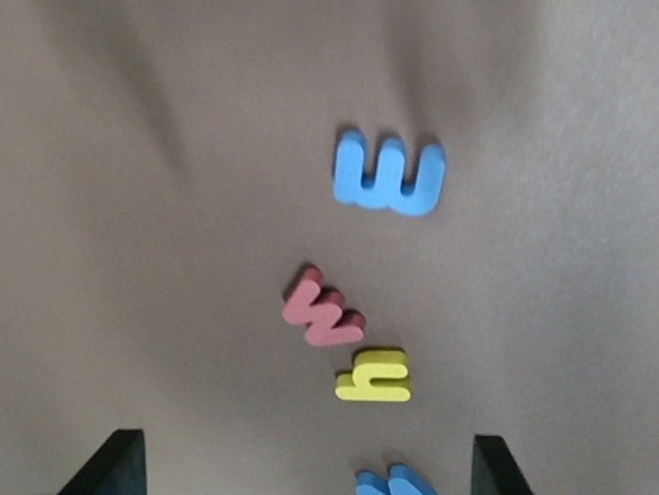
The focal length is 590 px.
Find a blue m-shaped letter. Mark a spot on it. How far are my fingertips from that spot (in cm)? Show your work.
Where the fingertips would meet: pixel (309, 466), depth ≈ 16.4 cm
Blue m-shaped letter: pixel (383, 191), depth ≈ 20.2 cm
Ahead = object depth - fingertip depth = 20.2 - 16.4 = 3.8 cm
Right of the fingertips ≈ 2.3 cm
Down from the fingertips ≈ -8.0 cm
Total distance = sqrt(ahead^2 + right^2 + down^2) = sqrt(3.8^2 + 2.3^2 + (-8.0)^2) = 9.2 cm
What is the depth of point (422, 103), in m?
0.190
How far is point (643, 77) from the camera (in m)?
0.174
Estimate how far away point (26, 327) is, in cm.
28.4
